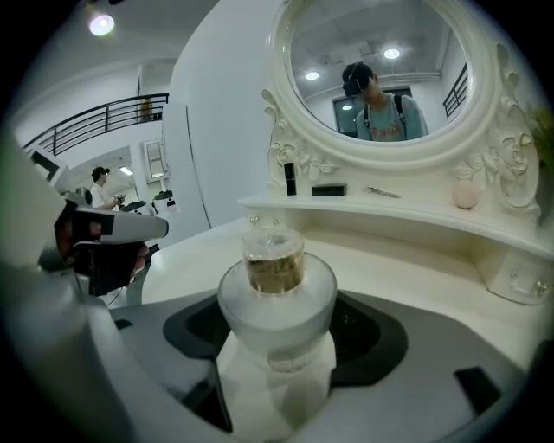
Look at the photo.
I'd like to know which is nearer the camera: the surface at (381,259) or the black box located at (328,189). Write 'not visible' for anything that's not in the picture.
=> The surface at (381,259).
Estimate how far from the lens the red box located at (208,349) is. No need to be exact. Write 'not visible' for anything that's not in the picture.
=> not visible
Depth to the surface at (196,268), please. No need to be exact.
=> 25 cm.
